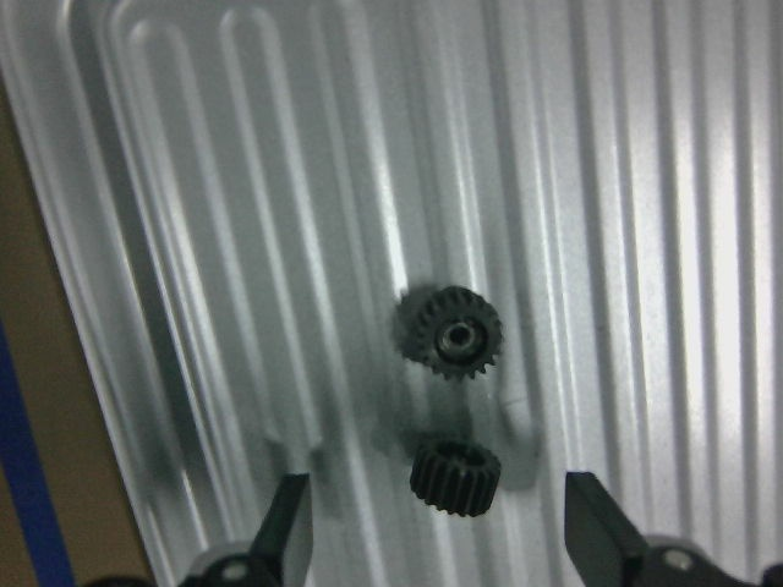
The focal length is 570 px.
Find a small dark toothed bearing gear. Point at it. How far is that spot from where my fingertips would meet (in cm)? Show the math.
Where the fingertips would meet: at (435, 498), depth ≈ 16.0 cm
Small dark toothed bearing gear: at (455, 473), depth ≈ 14.2 cm
Ahead = object depth − fingertip depth = 14.2 − 16.0 = -1.8 cm
Right of the fingertips ≈ 0.4 cm
Down from the fingertips ≈ -1.3 cm
Total distance = √(ahead² + right² + down²) = √((-1.8)² + 0.4² + (-1.3)²) = 2.3 cm
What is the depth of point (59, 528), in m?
0.154
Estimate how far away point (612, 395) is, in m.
0.158
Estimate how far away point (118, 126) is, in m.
0.133
